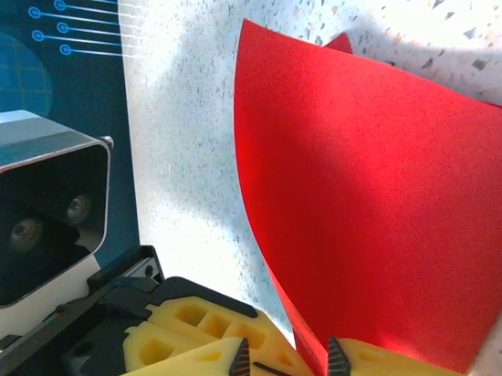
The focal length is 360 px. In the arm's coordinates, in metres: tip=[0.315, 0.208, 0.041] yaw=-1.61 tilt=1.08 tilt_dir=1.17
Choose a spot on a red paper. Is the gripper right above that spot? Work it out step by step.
Red paper: pixel (405, 200)
Spot straight below the gripper: (378, 328)
Gap right in the image: about 0.008 m
Gap up in the image: about 0.039 m
Image right, in the arm's axes = (cos(yaw), sin(yaw)) = (cos(-1.61), sin(-1.61)) = (-0.039, -0.999)
Image up, in the arm's axes = (-sin(yaw), cos(yaw)) = (0.999, -0.039)
Move = gap right * image right + gap up * image up = 0.008 * (-0.039, -0.999) + 0.039 * (0.999, -0.039) = (0.039, -0.010) m
New position = tip + move = (0.315, 0.208) + (0.039, -0.010) = (0.354, 0.198) m
Distance to move = sqrt(0.039^2 + (-0.010)^2) = 0.040 m
Lined up (within 0.02 m)? 0.040 >= 0.02, so no
